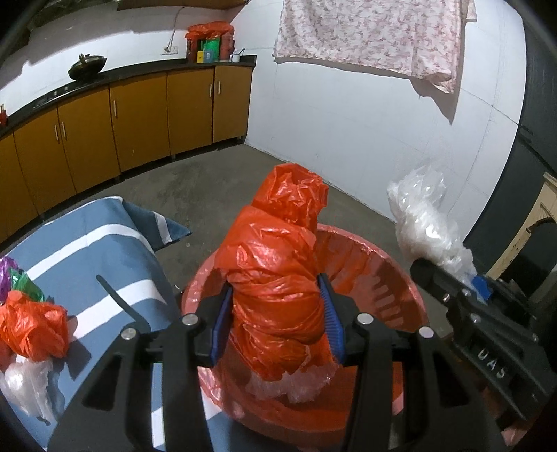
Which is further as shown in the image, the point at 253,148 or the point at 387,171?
the point at 253,148

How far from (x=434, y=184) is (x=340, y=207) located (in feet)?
3.885

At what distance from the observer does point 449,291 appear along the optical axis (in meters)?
0.091

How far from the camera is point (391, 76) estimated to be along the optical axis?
83.2cm

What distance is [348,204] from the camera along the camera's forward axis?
1.323 metres

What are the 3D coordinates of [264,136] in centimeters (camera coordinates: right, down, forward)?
(-10.8, -78.7, 172.8)

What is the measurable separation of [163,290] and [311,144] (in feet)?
4.740

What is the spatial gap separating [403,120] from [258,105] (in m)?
1.190

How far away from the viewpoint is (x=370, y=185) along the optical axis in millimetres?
1257

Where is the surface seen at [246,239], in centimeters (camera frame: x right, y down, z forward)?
(-1.3, 0.5, 9.1)

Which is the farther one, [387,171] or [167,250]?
[387,171]

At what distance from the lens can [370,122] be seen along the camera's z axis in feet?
3.509

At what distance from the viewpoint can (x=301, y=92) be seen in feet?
4.239

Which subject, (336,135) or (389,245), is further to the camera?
(336,135)

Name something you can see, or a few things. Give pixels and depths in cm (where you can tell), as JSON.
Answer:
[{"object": "red basin", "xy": [393, 278], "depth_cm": 26.5}, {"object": "crumpled red bag", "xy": [274, 278], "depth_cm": 8.5}, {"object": "floral sheet", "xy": [368, 33]}, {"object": "blue striped cloth", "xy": [97, 257], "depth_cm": 20.3}, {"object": "clear wad", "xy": [24, 386]}]

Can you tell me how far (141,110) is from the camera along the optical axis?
1067mm

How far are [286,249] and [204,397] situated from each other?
0.489 ft

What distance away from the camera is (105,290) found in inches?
6.84
